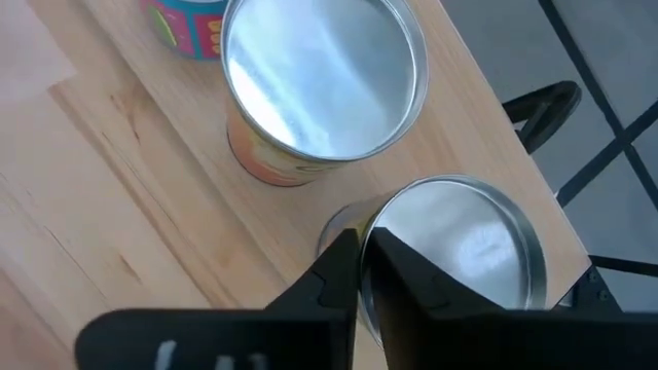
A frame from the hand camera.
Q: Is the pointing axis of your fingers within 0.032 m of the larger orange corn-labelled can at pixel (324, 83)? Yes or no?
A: No
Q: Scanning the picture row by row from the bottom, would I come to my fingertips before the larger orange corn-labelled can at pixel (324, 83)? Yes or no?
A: Yes
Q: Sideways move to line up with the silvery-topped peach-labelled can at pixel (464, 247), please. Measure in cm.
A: Right 3.6 cm
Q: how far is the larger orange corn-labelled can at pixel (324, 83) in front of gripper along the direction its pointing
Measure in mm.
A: 6 mm
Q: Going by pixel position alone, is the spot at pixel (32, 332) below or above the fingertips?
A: Below
